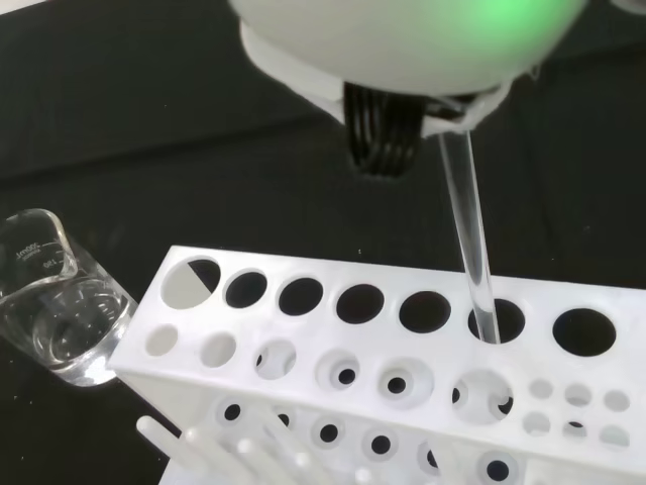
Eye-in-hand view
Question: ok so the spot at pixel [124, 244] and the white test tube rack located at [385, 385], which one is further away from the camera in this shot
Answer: the spot at pixel [124, 244]

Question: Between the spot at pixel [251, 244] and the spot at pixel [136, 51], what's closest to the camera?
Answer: the spot at pixel [251, 244]

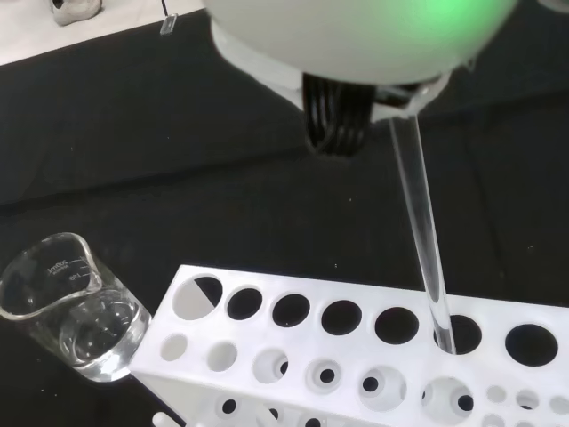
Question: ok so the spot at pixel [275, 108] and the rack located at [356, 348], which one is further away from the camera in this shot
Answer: the spot at pixel [275, 108]

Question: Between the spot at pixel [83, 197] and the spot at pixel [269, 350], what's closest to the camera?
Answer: the spot at pixel [269, 350]

